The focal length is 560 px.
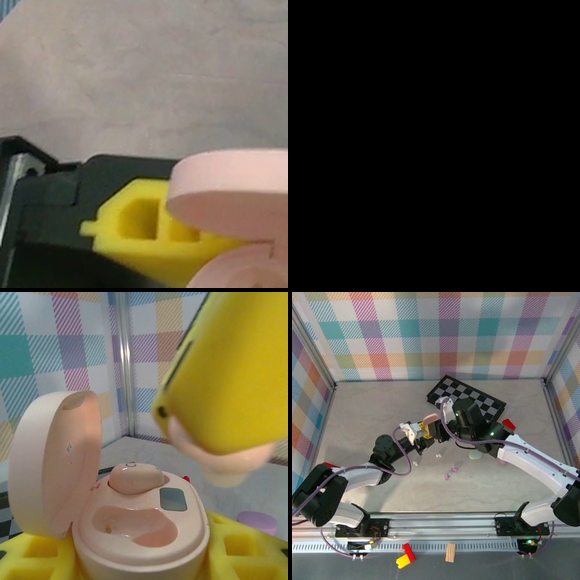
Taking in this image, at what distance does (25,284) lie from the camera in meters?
0.14

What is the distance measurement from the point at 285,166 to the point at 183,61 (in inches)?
16.35

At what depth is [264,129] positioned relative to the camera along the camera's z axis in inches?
16.99

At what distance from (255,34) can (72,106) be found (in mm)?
179

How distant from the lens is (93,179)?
144 millimetres

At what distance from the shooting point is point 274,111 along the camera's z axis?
17.15 inches

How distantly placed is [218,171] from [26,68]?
51.1 cm

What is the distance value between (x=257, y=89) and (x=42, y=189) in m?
0.33

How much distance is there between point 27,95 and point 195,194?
480 mm

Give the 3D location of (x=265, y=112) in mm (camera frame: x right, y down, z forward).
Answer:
(94, -24, 438)

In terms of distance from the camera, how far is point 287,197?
0.09 meters

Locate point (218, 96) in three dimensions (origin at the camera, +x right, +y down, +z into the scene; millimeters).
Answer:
(61, -39, 465)

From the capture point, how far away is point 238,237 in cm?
12.6

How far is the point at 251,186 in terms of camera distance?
0.09 metres

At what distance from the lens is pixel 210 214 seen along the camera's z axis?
0.368ft

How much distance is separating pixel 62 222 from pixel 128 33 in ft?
1.39

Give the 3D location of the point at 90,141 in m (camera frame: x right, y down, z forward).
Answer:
(-0.047, -0.003, 0.498)

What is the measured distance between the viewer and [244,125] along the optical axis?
0.44 meters
